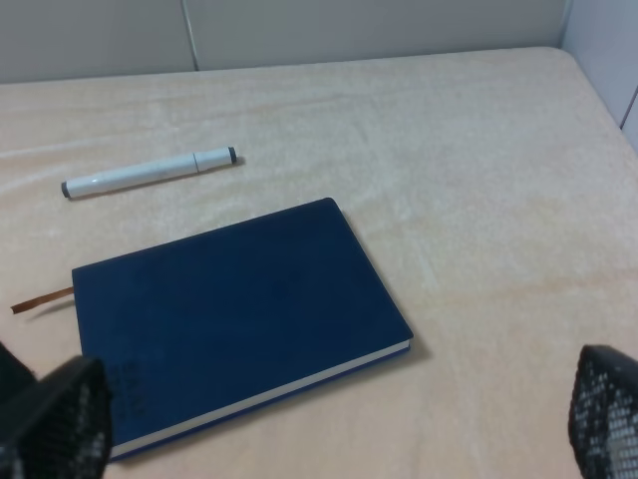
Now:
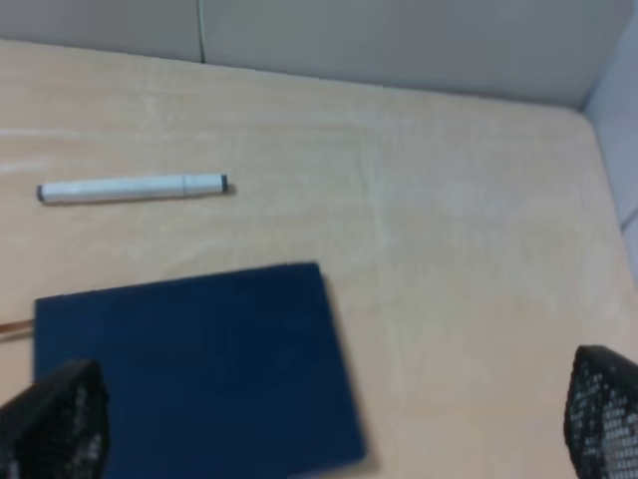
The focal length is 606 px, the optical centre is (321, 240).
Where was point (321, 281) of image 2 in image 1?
[340, 213]
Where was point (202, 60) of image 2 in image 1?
[196, 69]
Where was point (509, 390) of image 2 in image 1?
[543, 278]
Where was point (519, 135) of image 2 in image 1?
[503, 74]
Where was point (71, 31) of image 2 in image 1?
[76, 63]
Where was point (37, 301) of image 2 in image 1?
[74, 271]
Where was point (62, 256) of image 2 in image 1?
[91, 236]
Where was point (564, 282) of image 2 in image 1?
[576, 182]
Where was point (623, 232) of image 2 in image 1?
[623, 131]
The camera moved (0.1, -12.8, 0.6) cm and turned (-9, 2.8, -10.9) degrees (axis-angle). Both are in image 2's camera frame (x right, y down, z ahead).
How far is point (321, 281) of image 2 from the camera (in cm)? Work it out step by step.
Match in image 1: (340, 213)
Lens distortion: small
Without the rotation = (340, 213) rotated by (9, -2.8, 10.9) degrees = (325, 118)
Disparity in y = 118 − 281 = -163 px
Pixels from centre = 118 − 240 = -122 px
Depth = (focal length × move down − pixels from centre × move ahead) ÷ disparity = (606 × (-12.8) − (-122) × 0.6) ÷ (-163) = (-7756.8 − (-73.2)) ÷ (-163) = -7683.6 ÷ (-163) = 47.1 cm
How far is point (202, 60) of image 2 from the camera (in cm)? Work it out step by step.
Match in image 1: (196, 69)
Lens distortion: small
Without the rotation = (196, 69) rotated by (9, -2.8, 10.9) degrees = (203, -67)
Disparity in y = -67 − 60 = -127 px
Pixels from centre = -67 − 240 = -307 px
Depth = (focal length × move down − pixels from centre × move ahead) ÷ disparity = (606 × (-12.8) − (-307) × 0.6) ÷ (-127) = (-7756.8 − (-184.2)) ÷ (-127) = -7572.6 ÷ (-127) = 59.6 cm
